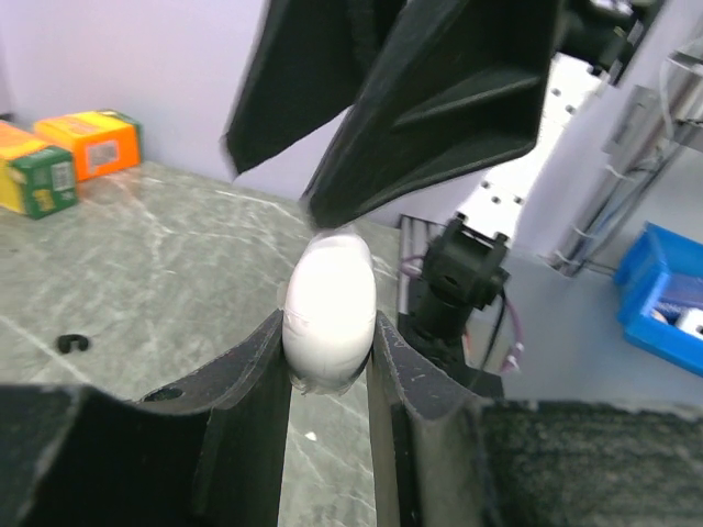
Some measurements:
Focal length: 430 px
How far away does the white case at column 330, row 313 sit from the point where this was shot in mm? Return JSON. Answer: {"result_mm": 103}
Depth order question: does the surface at column 698, row 335 come after the surface at column 249, row 287 going away from the camera? Return JSON. Answer: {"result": true}
What's the depth of the surface at column 127, row 190 in this frame in mm? Return JSON. Answer: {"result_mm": 631}
Estimate how far from the lens the surface at column 285, row 467 is. (Unit: mm) Return JSON. Answer: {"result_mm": 353}
What's the depth to the surface at column 543, row 44 in mm? Return JSON. Answer: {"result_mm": 122}
Depth estimate for the surface at column 549, row 414, please. (Unit: mm) Return JSON. Answer: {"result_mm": 33}
Please verify whether the lens is less than 300mm from the surface at column 116, row 163. Return JSON. Answer: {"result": false}
